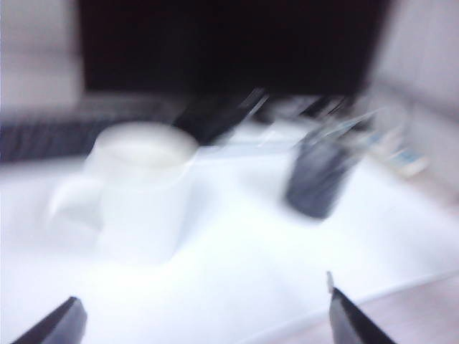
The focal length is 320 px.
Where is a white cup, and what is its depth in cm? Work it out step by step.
Pixel: (130, 191)
Opposite edges: (72, 177), (186, 202)
Size in pixels = sqrt((186 - 72)**2 + (202 - 177)**2) = 117 px
Physical size ~ 9.5 cm
Depth = focal length * physical size / size in pixels = 320 * 9.5 / 117 = 26.0 cm
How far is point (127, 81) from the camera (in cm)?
45.9
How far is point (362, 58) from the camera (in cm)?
61.8
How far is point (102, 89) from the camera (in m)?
0.45
